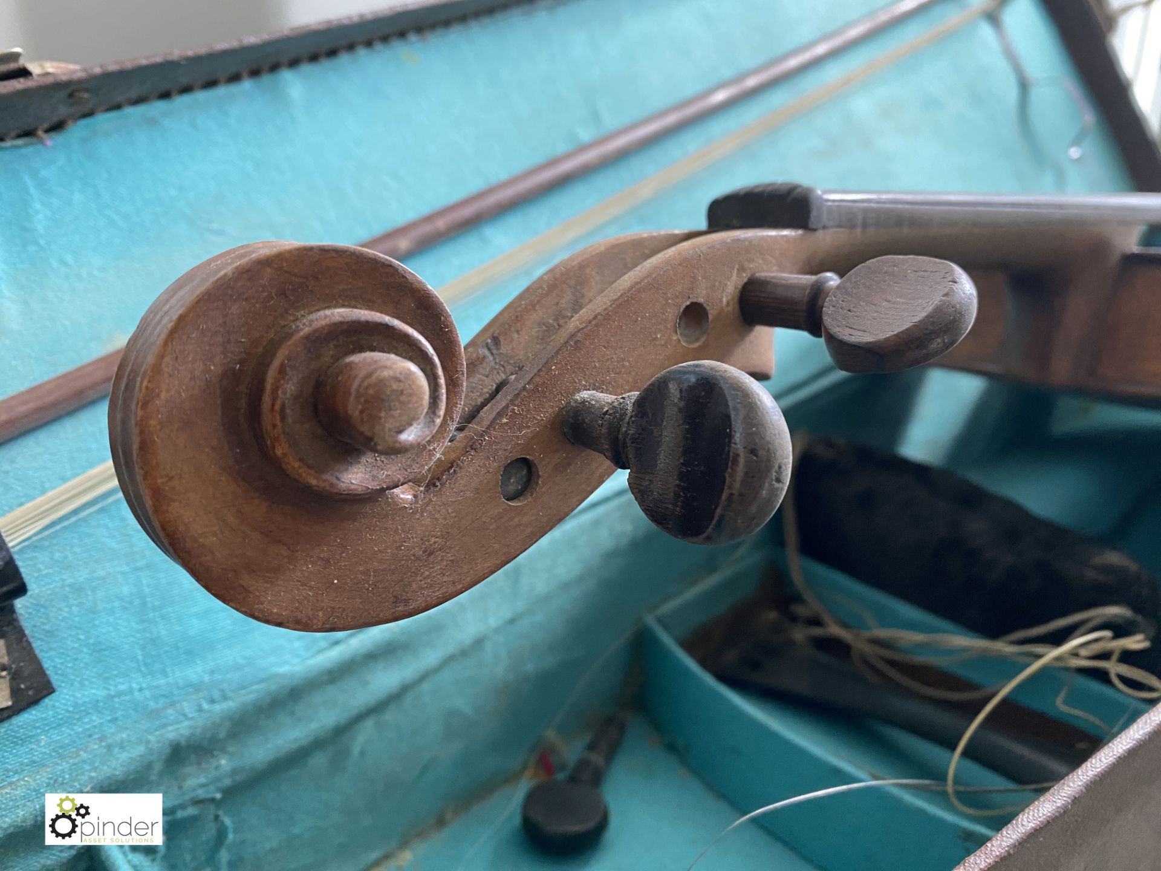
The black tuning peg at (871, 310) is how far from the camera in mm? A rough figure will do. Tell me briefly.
The black tuning peg at (871, 310) appears at a camera distance of 173 mm.

